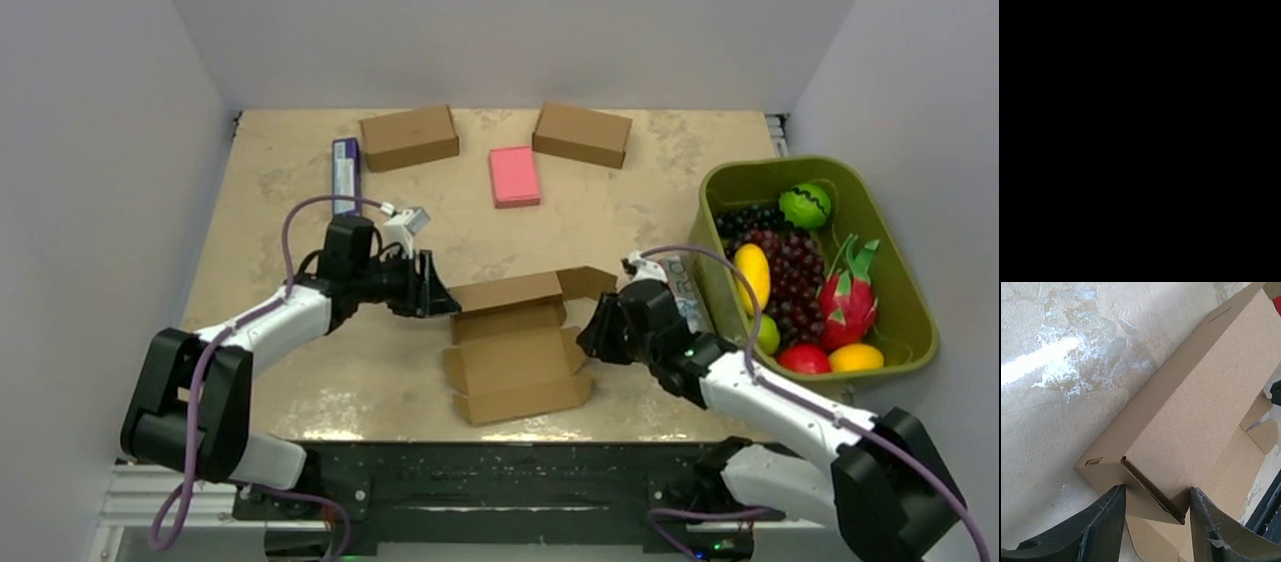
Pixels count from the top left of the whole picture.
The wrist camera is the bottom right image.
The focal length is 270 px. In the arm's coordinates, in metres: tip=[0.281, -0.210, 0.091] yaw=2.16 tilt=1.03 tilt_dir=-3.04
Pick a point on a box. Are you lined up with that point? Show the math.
Box: pixel (1201, 412)
Where the gripper would land if it went straight down: (1156, 491)
Gap right in the image ~ 0.025 m
Gap up in the image ~ 0.046 m
Image right, in the arm's axes = (cos(yaw), sin(yaw)) = (cos(2.16), sin(2.16)) = (-0.556, 0.831)
Image up, in the arm's axes = (-sin(yaw), cos(yaw)) = (-0.831, -0.556)
Move = gap right * image right + gap up * image up = 0.025 * (-0.556, 0.831) + 0.046 * (-0.831, -0.556) = (-0.052, -0.005) m
New position = tip + move = (0.281, -0.210) + (-0.052, -0.005) = (0.229, -0.215) m
Length of the move = sqrt((-0.052)**2 + (-0.005)**2) = 0.052 m
Lined up (within 0.02 m)? 0.052 >= 0.02, so no
